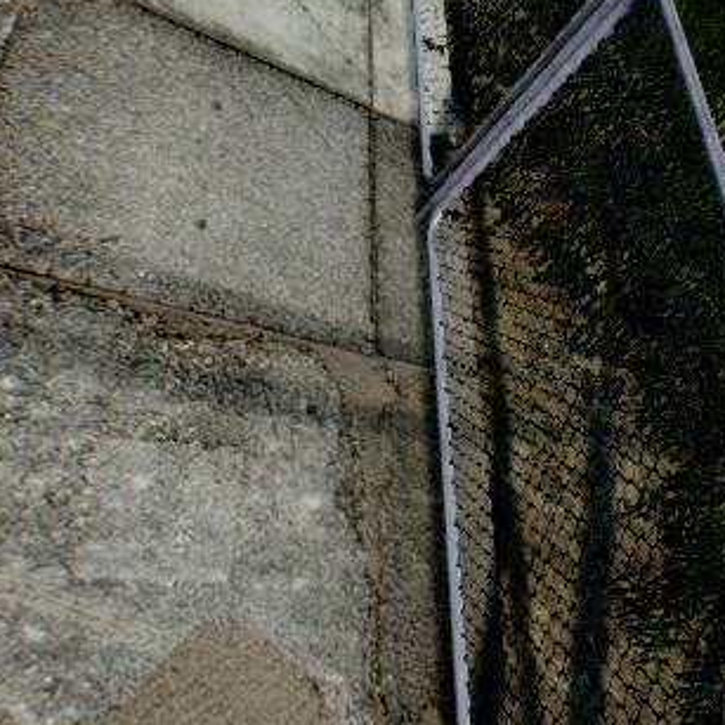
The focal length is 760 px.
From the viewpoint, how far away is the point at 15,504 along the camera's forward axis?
10.5 feet

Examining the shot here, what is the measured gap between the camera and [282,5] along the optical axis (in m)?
5.32

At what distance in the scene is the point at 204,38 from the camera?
15.8 feet

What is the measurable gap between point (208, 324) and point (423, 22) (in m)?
3.15

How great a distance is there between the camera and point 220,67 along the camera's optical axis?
4779 millimetres

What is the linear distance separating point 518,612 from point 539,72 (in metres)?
2.97

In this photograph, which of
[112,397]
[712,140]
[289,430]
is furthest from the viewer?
[289,430]

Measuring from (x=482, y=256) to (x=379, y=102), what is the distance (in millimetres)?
1287

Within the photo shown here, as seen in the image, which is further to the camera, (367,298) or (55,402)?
(367,298)

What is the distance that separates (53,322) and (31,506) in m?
0.82

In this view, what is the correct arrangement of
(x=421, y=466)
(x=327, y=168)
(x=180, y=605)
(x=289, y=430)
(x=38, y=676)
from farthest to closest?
(x=327, y=168)
(x=421, y=466)
(x=289, y=430)
(x=180, y=605)
(x=38, y=676)

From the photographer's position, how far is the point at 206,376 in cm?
379

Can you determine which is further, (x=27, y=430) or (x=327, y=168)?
(x=327, y=168)

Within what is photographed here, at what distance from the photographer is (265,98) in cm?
484

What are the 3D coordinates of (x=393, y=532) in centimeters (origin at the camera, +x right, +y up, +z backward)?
(18, -85, -384)

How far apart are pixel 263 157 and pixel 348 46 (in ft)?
4.75

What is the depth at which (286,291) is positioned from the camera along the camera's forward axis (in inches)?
166

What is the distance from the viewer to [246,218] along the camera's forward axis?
14.2 feet

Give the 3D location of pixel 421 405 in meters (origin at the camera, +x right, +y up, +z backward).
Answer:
(0.36, -0.24, -4.29)

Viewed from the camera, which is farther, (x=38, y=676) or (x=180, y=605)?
(x=180, y=605)

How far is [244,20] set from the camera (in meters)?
5.07

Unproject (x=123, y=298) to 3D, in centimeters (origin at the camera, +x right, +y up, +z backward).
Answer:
(-105, 30, -379)

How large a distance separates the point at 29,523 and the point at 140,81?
2.49 meters
